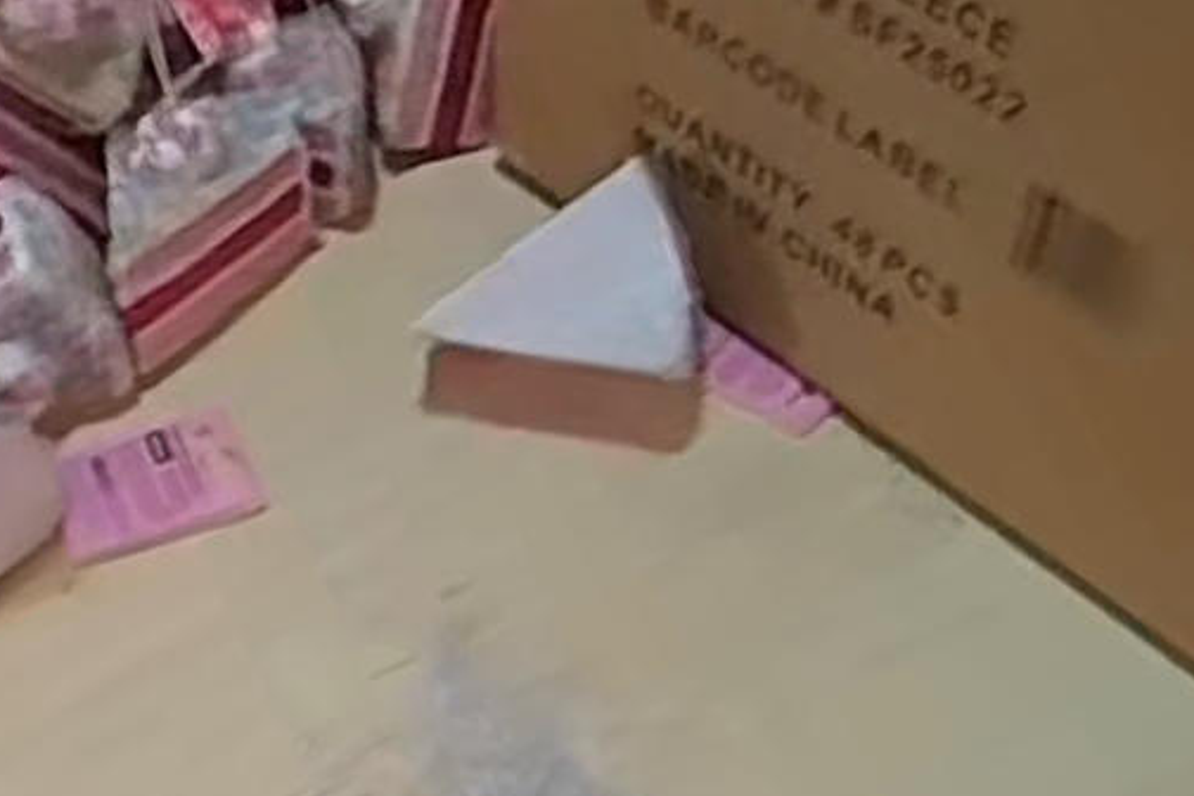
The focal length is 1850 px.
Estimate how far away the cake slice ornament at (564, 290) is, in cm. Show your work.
Endpoints: (628, 162), (626, 448)
True span ≈ 9.1 cm
Apparent span = √((628 - 626)² + (448 - 162)²) = 286 px
Depth = focal length · true span / apparent span = 1850 · 9.1 / 286 = 58.9 cm
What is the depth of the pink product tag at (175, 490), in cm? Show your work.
Endpoints: (61, 536), (259, 480)
True span ≈ 6.4 cm
Apparent span = √((259 - 61)² + (536 - 480)²) = 206 px
Depth = focal length · true span / apparent span = 1850 · 6.4 / 206 = 57.5 cm
